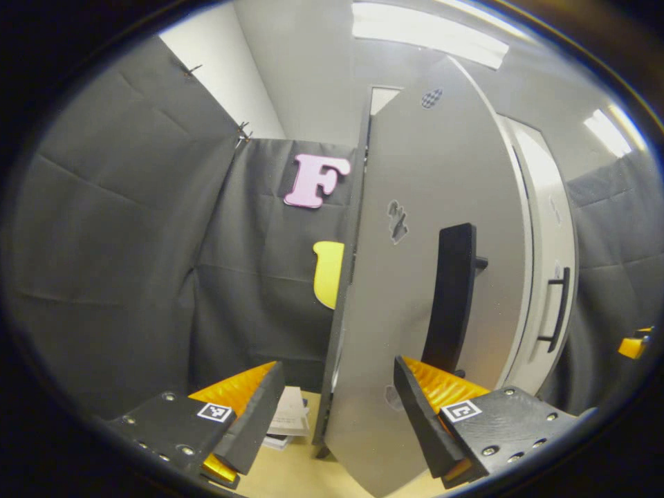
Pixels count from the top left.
**Question:** How much is the distance from pixel (237, 307) to pixel (160, 308) (centimetres)? Leave out the unit.
**Answer:** 38.9

**Question:** How much is the distance from pixel (292, 258) to pixel (297, 121) (centimetres)? Leave out the unit.
**Answer:** 266.0

**Question:** How much is the distance from pixel (303, 202) to pixel (339, 218) (centimetres)? Leave out the unit.
**Answer:** 22.3

